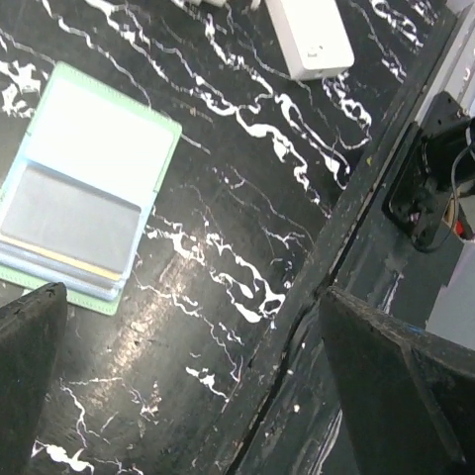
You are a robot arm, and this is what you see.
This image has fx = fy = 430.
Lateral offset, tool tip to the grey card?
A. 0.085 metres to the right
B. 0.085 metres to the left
B
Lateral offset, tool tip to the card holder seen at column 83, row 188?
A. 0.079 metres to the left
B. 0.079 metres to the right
A
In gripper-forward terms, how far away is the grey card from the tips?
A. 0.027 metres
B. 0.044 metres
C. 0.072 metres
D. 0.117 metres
D
